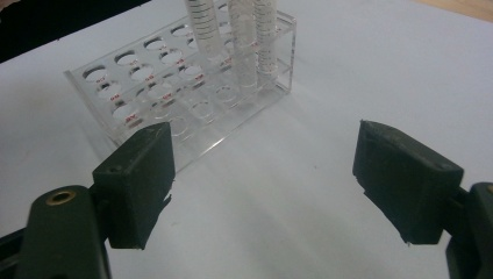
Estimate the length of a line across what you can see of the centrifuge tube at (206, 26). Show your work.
Physical span ~ 1.6 cm
Edges: (193, 30), (216, 24)
Apparent span = sqrt((216 - 193)**2 + (30 - 24)**2) = 24 px
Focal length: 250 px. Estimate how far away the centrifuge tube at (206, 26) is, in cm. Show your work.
Depth = focal length * physical span / apparent span = 250 * 1.6 / 24 = 16.7 cm
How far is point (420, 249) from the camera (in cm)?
15.5
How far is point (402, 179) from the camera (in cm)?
7.6
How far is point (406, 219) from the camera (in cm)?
7.5
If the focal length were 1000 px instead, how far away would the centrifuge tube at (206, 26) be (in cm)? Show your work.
Depth = focal length * physical span / apparent span = 1000 * 1.6 / 24 = 66.7 cm
